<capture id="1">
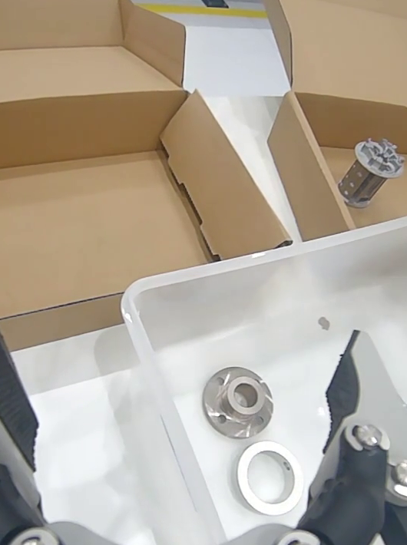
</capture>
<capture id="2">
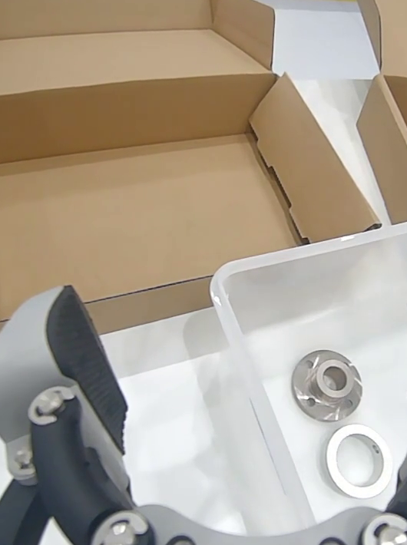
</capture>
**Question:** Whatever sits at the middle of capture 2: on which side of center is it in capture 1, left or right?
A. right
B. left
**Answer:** B.

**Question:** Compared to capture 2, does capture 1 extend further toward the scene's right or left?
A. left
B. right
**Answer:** B.

